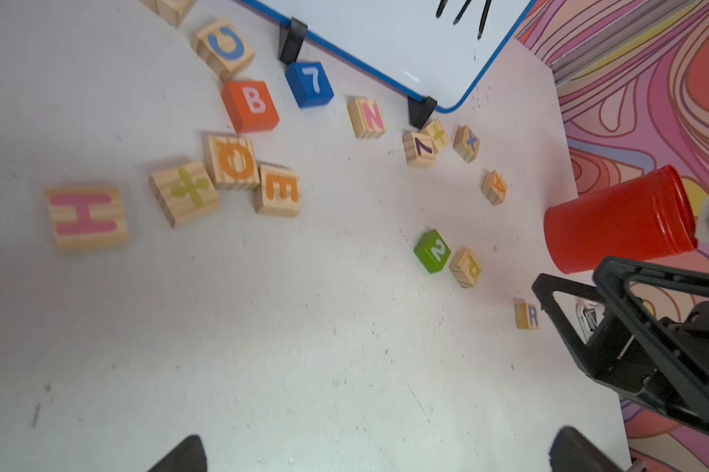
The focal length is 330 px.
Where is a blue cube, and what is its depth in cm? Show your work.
Pixel: (306, 75)
Edge pixels: (292, 91), (326, 76)
Size in the image = √((326 − 292)² + (91 − 76)²) = 37 px
True size ≈ 3.2 cm
Distance = focal length × true size / size in the image = 330 × 3.2 / 37 = 28.5 cm
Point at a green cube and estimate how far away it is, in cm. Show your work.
Pixel: (431, 250)
Edge pixels: (422, 236), (444, 266)
Size in the image = √((444 − 422)² + (266 − 236)²) = 37 px
True size ≈ 3.6 cm
Distance = focal length × true size / size in the image = 330 × 3.6 / 37 = 32.1 cm
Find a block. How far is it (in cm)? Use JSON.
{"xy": [184, 188], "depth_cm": 19.7}
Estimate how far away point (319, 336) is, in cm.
24.9
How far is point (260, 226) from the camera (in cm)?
23.7
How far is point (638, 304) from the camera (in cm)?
16.8
